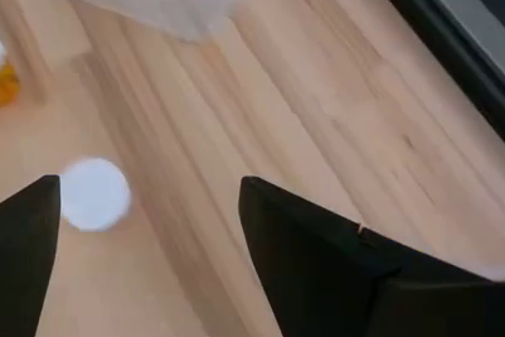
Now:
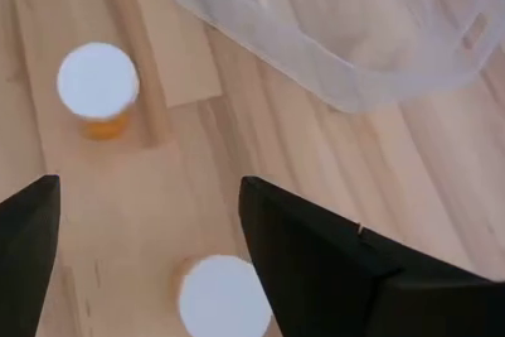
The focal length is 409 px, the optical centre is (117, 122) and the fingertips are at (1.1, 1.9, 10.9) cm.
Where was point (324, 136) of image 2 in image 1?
[182, 68]
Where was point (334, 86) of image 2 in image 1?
[180, 22]
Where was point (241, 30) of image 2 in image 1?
out of view
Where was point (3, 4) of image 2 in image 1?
out of view
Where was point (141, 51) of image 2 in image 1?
[21, 29]
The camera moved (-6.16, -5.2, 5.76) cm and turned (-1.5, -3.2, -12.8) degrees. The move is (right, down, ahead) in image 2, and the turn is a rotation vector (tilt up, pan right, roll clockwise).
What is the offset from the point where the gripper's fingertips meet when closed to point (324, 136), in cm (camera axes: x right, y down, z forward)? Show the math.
In image 1: (182, 68)
Lens distortion: small
Corrected for the turn = (182, 68) rotated by (1.5, 3.2, 12.8) degrees = (217, 75)
Shift in x = 217 - 324 = -107 px
Pixels from centre = 217 - 117 = 100 px
Depth = (focal length × move right - pixels from centre × move ahead) / shift = (409 × (-6.16) - 100 × 5.76) / (-107) = (-2519.44 - 576) / (-107) = -3095.44 / (-107) = 28.9 cm
Right of the camera = (x - centre x) × depth / focal length = (324 - 117) × 28.9 / 409 = 14.6 cm
Down from the camera = (y - centre y) × depth / focal length = (136 - 122) × 28.9 / 409 = 1.0 cm
Offset = (right, down, depth) - fingertips = (14.6, 1.0, 28.9) - (1.1, 1.9, 10.9) = (13.5, -0.9, 18.0) cm
Between the fingers? no
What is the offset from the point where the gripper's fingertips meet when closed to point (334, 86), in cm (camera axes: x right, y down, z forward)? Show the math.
In image 1: (180, 22)
Lens distortion: small
Corrected for the turn = (180, 22) rotated by (1.5, 3.2, 12.8) degrees = (226, 29)
Shift in x = 226 - 334 = -108 px
Pixels from centre = 226 - 117 = 109 px
Depth = (focal length × move right - pixels from centre × move ahead) / shift = (409 × (-6.16) - 109 × 5.76) / (-108) = (-2519.44 - 627.84) / (-108) = -3147.28 / (-108) = 29.1 cm
Right of the camera = (x - centre x) × depth / focal length = (334 - 117) × 29.1 / 409 = 15.4 cm
Down from the camera = (y - centre y) × depth / focal length = (86 - 122) × 29.1 / 409 = -2.6 cm
Offset = (right, down, depth) - fingertips = (15.4, -2.6, 29.1) - (1.1, 1.9, 10.9) = (14.3, -4.5, 18.2) cm
Between the fingers? no
